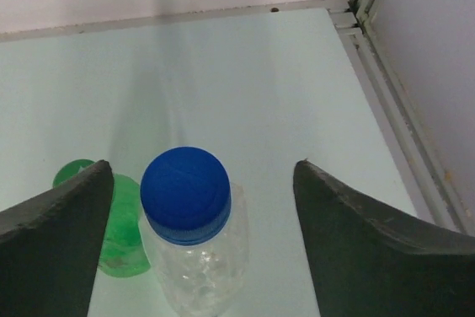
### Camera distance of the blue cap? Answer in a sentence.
Its depth is about 118 mm.

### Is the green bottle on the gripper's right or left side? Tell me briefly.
My answer: left.

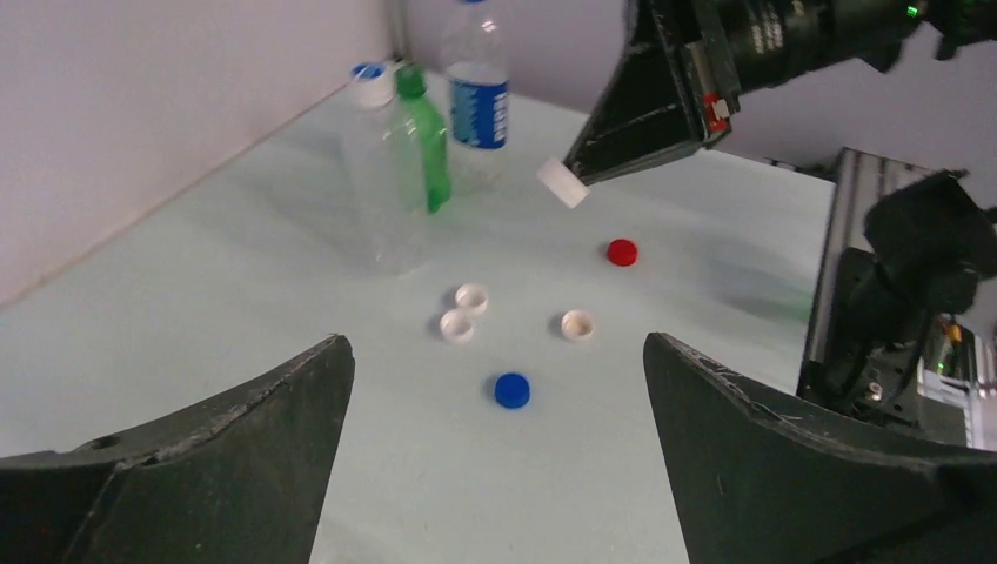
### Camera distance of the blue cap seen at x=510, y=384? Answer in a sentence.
Its depth is about 428 mm.

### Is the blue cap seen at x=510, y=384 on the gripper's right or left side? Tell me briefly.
My answer: right.

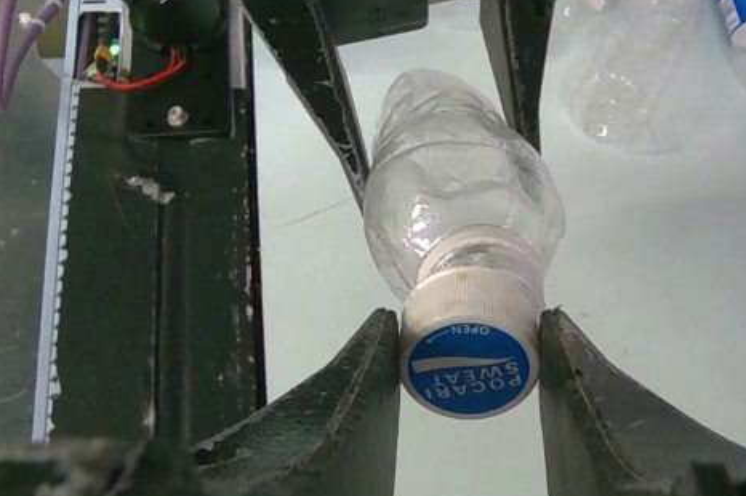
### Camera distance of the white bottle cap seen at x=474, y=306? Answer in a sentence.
Its depth is about 136 mm.

